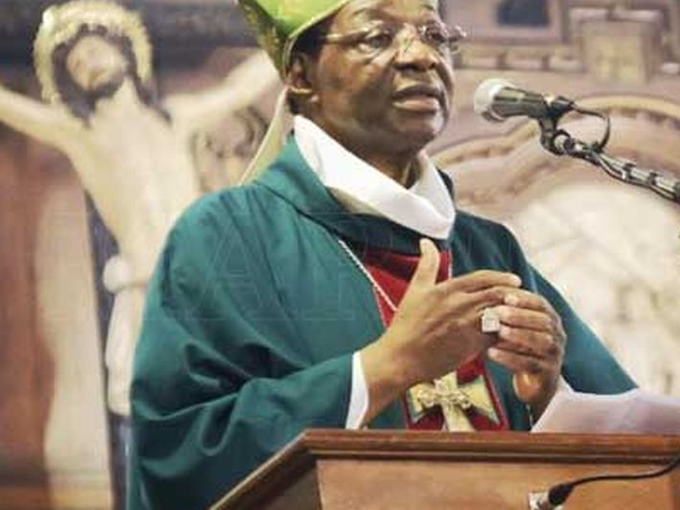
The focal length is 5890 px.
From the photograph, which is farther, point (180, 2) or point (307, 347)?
point (180, 2)

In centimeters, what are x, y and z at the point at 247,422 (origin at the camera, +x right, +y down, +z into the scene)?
(-11, 21, 732)

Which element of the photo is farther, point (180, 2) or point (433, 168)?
point (180, 2)

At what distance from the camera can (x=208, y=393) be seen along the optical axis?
754cm

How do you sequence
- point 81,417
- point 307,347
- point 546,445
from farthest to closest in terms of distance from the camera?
point 81,417 → point 307,347 → point 546,445

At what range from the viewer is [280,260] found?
8.14m

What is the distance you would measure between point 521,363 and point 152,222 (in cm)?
694

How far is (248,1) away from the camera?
8.71 m

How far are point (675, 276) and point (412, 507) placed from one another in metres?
9.03

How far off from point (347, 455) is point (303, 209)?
1.90 m

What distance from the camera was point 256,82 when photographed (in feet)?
48.3

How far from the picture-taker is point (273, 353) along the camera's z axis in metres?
7.72

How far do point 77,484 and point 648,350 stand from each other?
184 cm

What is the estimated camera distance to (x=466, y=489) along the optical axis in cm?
655

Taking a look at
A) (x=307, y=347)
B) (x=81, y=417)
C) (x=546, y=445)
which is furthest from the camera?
(x=81, y=417)

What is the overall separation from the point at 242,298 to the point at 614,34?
26.1 feet

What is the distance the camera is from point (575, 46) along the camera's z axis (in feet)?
51.2

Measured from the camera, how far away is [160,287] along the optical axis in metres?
7.84

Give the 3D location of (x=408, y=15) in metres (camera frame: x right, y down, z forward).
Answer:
(0.10, -0.34, 8.39)

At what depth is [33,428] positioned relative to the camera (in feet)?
46.5

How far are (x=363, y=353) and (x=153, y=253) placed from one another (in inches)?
277

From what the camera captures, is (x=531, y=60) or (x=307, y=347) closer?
(x=307, y=347)

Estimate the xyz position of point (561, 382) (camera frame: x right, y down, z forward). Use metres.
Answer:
(0.29, 0.17, 7.75)
